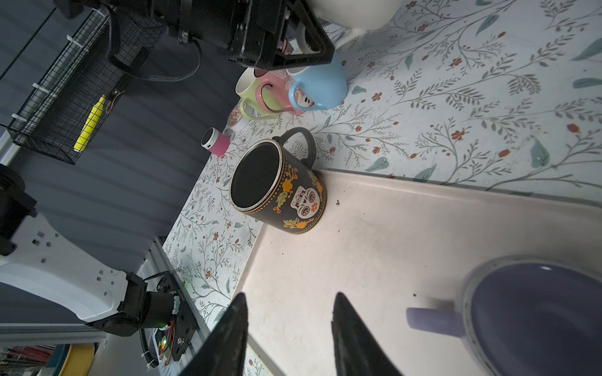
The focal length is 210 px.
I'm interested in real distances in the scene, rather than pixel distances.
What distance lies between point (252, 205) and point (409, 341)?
21.0 centimetres

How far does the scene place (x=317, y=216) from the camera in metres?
0.32

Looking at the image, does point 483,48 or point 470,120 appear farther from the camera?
point 483,48

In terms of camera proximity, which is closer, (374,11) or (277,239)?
(374,11)

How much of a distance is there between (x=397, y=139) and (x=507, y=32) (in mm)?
175

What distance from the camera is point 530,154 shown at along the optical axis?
20.8 cm

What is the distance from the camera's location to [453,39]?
0.31 metres

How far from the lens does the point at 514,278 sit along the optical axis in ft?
0.40

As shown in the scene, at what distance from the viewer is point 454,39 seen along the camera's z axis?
310 mm

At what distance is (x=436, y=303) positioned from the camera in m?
0.20

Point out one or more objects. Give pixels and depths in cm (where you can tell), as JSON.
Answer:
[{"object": "upright purple mug", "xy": [534, 312], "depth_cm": 11.4}, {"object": "blue mug", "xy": [320, 86], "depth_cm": 36.2}, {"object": "white mug", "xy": [355, 9]}]

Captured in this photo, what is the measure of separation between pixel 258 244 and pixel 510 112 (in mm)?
378

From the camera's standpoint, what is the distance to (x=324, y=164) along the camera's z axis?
37.2cm

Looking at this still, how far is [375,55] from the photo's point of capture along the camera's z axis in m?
0.40

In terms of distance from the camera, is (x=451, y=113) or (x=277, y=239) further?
(x=277, y=239)

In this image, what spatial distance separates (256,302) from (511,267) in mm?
311

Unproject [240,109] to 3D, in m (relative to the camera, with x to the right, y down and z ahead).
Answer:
(-0.109, -0.153, 0.467)

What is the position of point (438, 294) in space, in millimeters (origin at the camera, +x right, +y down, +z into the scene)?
(146, 102, 207)
